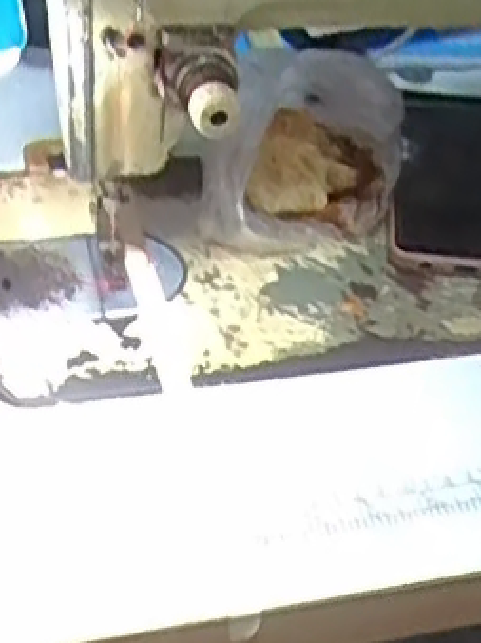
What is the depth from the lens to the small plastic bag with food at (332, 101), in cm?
55.2
